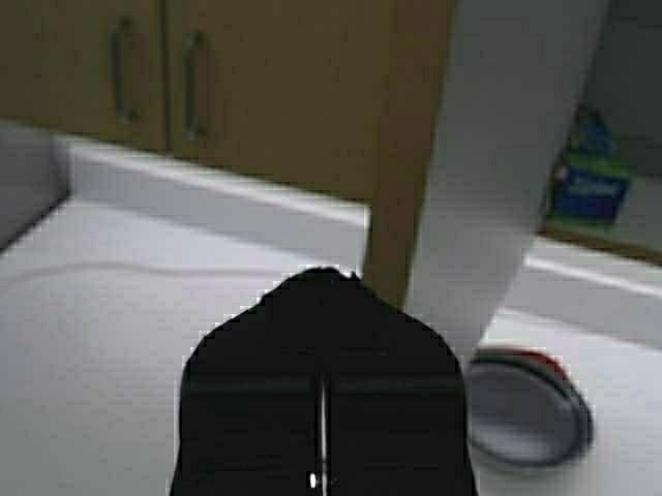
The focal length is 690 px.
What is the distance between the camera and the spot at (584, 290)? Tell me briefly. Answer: In camera coordinates, the spot at (584, 290) has a depth of 1029 millimeters.
